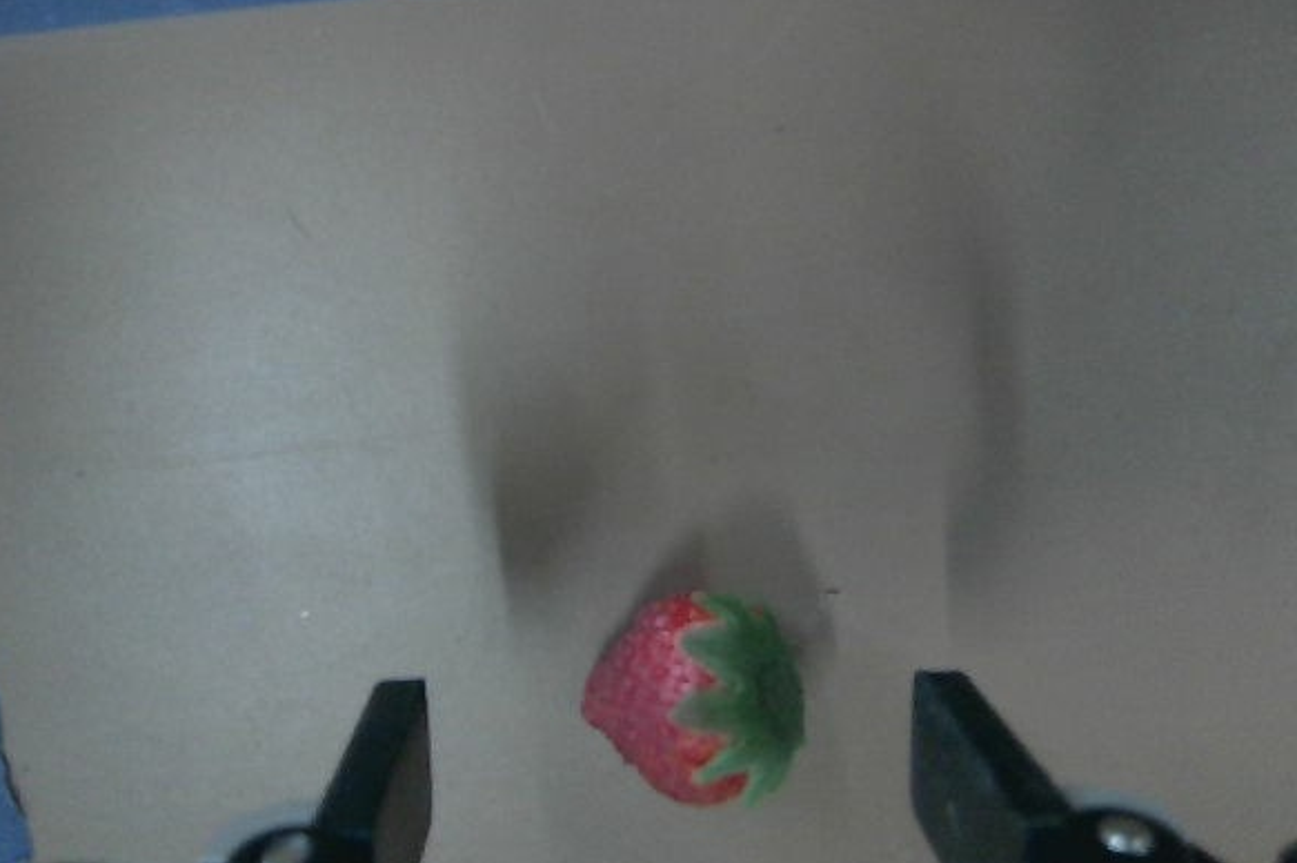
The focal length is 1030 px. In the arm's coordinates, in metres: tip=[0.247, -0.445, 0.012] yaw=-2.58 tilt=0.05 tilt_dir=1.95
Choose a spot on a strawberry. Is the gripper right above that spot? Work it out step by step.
Strawberry: at (697, 690)
Going straight down, the gripper lands at: (666, 719)
Gap right in the picture ≈ 0.004 m
Gap up in the picture ≈ 0.010 m
Picture right, in the arm's axes = (cos(yaw), sin(yaw)) = (cos(-2.58), sin(-2.58)) = (-0.846, -0.533)
Picture up, in the arm's axes = (-sin(yaw), cos(yaw)) = (0.533, -0.846)
Move = gap right × picture right + gap up × picture up = 0.004 × (-0.846, -0.533) + 0.010 × (0.533, -0.846) = (0.002, -0.011) m
New position = tip + move = (0.247, -0.445) + (0.002, -0.011) = (0.249, -0.456) m
Length of the move = √(0.002² + (-0.011)²) = 0.011 m
Lined up (within 0.02 m)? 0.011 < 0.02, so yes
